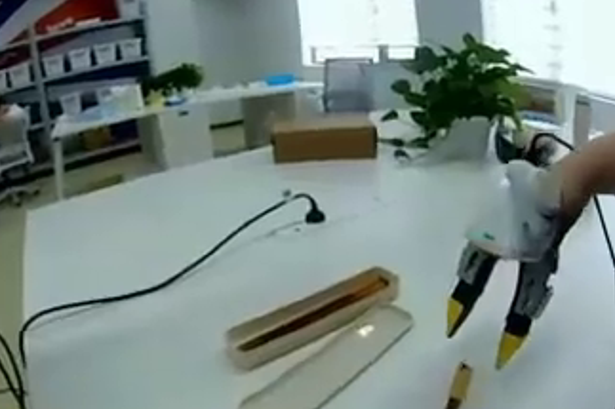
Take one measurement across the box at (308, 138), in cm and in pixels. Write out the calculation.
Actual size ≈ 29.5 cm
Edges: (272, 140), (375, 135)
Size in the image = sqrt((375 - 272)^2 + (140 - 135)^2) = 103 px
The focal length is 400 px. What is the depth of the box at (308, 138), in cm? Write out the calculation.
Distance from the camera = focal length * actual size / size in the image = 400 * 29.5 / 103 = 114.6 cm
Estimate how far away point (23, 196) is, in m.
3.987
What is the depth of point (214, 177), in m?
1.082
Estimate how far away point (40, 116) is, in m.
4.506
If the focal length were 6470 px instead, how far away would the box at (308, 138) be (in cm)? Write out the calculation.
Distance from the camera = focal length * actual size / size in the image = 6470 * 29.5 / 103 = 1853.1 cm
